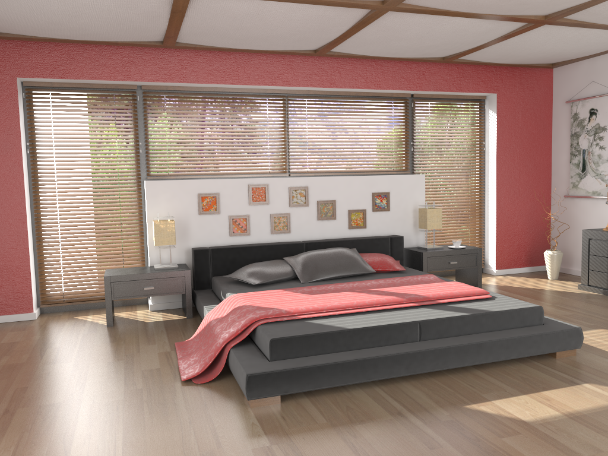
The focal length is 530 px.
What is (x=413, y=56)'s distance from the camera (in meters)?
5.18

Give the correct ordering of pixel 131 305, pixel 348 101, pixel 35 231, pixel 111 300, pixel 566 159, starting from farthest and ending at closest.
1. pixel 566 159
2. pixel 348 101
3. pixel 131 305
4. pixel 35 231
5. pixel 111 300

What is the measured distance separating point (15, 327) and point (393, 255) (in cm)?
354

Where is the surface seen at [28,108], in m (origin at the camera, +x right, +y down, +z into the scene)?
(-2.46, -1.07, 4.71)

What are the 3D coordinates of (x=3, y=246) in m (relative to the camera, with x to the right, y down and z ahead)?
(-2.59, 0.16, 4.55)

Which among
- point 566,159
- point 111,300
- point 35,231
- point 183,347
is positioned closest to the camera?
point 183,347

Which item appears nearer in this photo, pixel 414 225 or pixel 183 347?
pixel 183 347

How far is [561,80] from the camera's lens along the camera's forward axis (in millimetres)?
6133

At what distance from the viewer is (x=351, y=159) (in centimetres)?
577

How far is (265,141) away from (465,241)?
2686 millimetres

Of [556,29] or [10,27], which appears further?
[556,29]

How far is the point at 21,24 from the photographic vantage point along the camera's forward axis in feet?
12.5

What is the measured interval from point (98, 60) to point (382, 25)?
8.22ft

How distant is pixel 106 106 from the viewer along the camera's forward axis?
4.89m

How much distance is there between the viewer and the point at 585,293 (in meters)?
5.12

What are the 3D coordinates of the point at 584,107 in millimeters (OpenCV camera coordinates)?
(3102, -1336, 5821)

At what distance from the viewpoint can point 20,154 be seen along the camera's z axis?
14.9 feet

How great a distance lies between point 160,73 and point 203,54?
1.49 feet

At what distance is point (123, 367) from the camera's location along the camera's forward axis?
11.0ft

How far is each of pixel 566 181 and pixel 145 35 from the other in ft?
15.9

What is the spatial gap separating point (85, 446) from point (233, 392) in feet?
2.67

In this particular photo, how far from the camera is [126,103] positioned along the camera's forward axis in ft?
16.2
